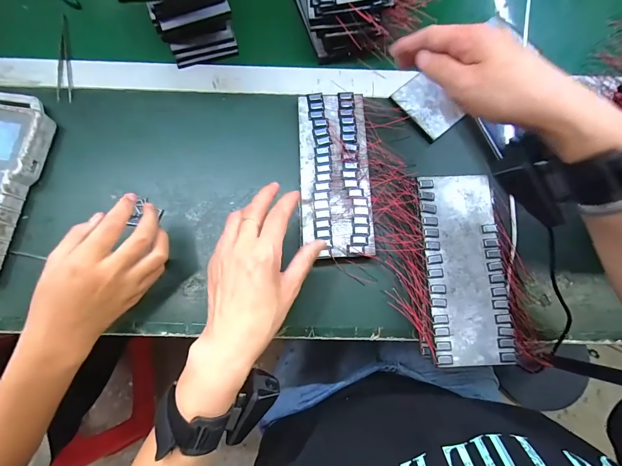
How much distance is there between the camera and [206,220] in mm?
381

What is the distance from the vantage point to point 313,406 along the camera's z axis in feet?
1.494

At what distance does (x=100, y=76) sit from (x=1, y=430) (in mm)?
404

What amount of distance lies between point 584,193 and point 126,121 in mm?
478

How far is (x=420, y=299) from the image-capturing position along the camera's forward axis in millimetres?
343

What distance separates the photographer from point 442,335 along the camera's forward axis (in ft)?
1.074

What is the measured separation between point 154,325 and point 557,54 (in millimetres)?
614

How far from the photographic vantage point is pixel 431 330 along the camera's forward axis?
1.075 feet

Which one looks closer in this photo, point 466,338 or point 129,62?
point 466,338

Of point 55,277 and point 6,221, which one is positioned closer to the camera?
point 55,277

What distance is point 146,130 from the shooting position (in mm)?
405

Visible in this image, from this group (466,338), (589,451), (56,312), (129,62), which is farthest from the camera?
(129,62)

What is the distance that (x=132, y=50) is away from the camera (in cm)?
44.9

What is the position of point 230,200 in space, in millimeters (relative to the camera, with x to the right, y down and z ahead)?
(-96, -39, 386)

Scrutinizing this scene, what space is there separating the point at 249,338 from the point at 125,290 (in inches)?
5.50

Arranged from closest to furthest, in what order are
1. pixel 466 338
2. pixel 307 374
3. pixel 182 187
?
pixel 466 338, pixel 182 187, pixel 307 374

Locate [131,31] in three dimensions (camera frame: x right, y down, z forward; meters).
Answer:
(-0.252, -0.283, 0.451)

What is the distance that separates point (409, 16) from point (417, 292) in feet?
1.025

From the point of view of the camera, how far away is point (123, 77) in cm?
41.9

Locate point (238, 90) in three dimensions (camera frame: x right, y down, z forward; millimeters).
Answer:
(-94, -185, 419)

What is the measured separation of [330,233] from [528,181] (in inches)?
7.48

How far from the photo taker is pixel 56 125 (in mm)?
392

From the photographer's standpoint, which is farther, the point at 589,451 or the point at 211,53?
the point at 211,53
